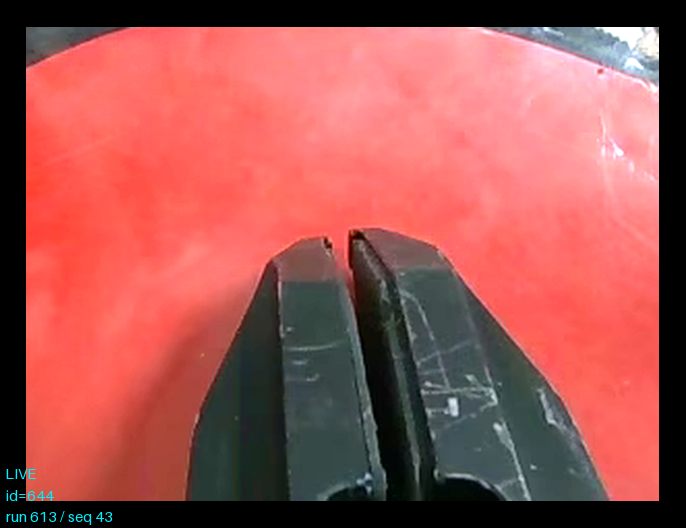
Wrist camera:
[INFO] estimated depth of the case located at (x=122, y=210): 11.4 centimetres
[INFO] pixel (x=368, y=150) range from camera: 12.5 centimetres
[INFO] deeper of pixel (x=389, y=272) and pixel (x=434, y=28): pixel (x=434, y=28)
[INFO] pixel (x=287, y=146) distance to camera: 12.4 centimetres
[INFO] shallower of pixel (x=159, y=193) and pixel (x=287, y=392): pixel (x=287, y=392)
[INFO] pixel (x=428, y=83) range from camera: 13.5 centimetres
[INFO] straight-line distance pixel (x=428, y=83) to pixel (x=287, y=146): 2.8 centimetres
